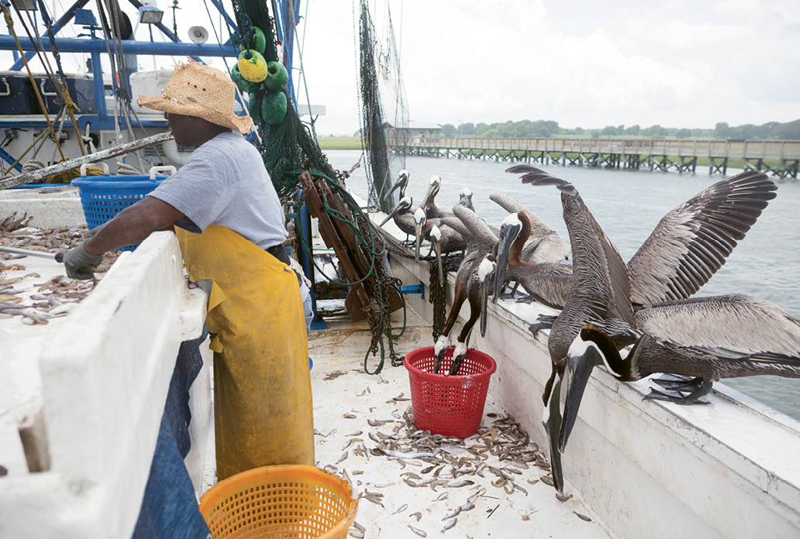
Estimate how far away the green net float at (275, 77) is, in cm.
507.8
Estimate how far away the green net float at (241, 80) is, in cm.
508.2
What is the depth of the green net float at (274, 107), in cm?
530.9
